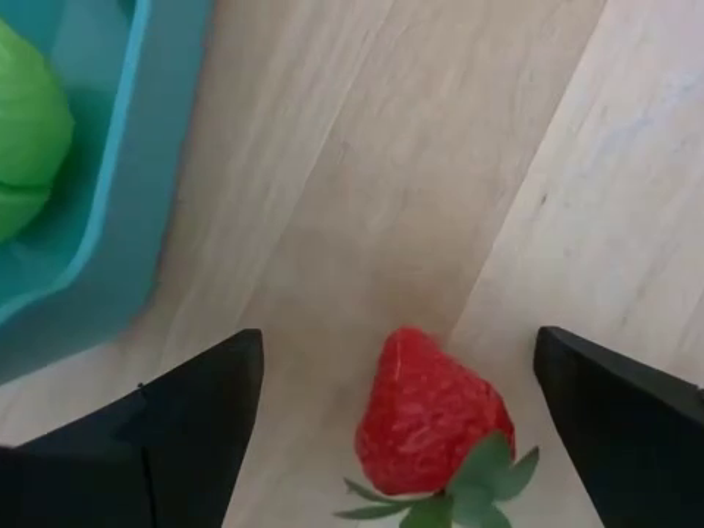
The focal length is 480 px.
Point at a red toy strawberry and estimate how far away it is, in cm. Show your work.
Pixel: (434, 434)
Edge pixels: (364, 418), (532, 469)
Apparent size = √((532 − 364)² + (469 − 418)²) = 176 px
Physical size ≈ 3.4 cm
Distance = focal length × physical size / apparent size = 480 × 3.4 / 176 = 9.3 cm
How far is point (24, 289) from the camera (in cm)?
12.0
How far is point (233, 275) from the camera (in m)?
0.119
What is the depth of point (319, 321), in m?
0.116
